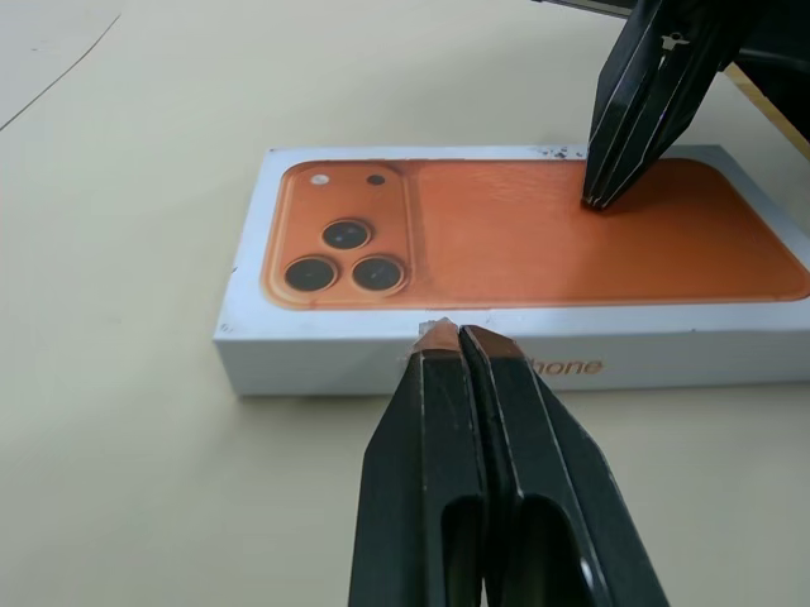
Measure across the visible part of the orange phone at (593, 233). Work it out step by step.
True size ≈ 14.8 cm
Opposite edges: (270, 235), (772, 233)
Size in the image = √((772 - 270)² + (235 - 233)²) = 502 px
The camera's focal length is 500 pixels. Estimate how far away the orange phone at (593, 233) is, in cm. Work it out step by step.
Depth = focal length × true size / size in the image = 500 × 14.8 / 502 = 14.7 cm
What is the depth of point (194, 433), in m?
0.129
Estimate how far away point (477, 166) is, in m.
0.164
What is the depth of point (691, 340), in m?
0.125
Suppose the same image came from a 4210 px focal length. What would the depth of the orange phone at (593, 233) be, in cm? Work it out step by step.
Depth = focal length × true size / size in the image = 4210 × 14.8 / 502 = 124.1 cm
